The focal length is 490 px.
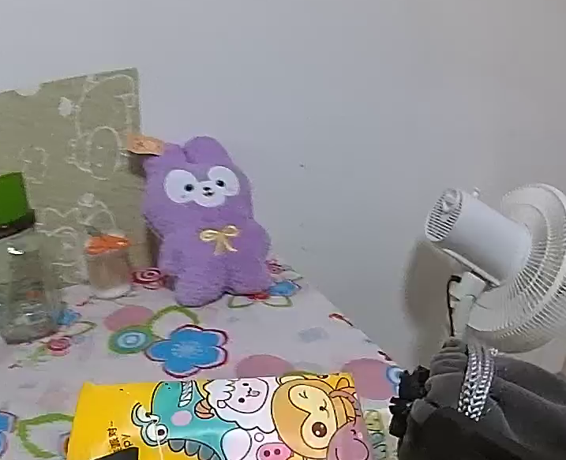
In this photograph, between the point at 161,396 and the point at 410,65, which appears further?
the point at 410,65

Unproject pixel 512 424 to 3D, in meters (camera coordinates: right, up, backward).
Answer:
(0.063, -0.047, -0.111)

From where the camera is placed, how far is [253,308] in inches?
21.74

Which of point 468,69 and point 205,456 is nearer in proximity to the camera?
point 205,456

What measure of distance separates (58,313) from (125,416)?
0.474 m

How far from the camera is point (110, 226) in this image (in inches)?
25.29

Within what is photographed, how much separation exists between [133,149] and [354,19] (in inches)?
15.35

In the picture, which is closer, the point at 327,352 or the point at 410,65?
the point at 327,352

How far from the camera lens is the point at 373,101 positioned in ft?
2.489

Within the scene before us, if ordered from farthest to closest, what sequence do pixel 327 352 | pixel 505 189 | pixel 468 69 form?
pixel 505 189
pixel 468 69
pixel 327 352

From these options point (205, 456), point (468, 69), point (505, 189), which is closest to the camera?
point (205, 456)

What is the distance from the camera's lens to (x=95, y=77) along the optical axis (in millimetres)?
583

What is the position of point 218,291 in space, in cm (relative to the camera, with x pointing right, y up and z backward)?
(-7.5, -7.2, -56.2)

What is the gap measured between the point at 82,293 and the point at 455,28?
29.55 inches

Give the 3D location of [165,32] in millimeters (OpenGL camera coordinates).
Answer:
(-143, 273, -603)

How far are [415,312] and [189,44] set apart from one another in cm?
63.9

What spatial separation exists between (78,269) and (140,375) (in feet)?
0.896

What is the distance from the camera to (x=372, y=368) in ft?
1.444

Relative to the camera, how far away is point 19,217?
465 mm

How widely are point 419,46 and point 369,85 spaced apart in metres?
0.128

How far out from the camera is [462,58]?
0.805 metres

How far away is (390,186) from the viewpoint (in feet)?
2.680

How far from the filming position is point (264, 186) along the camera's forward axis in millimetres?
723
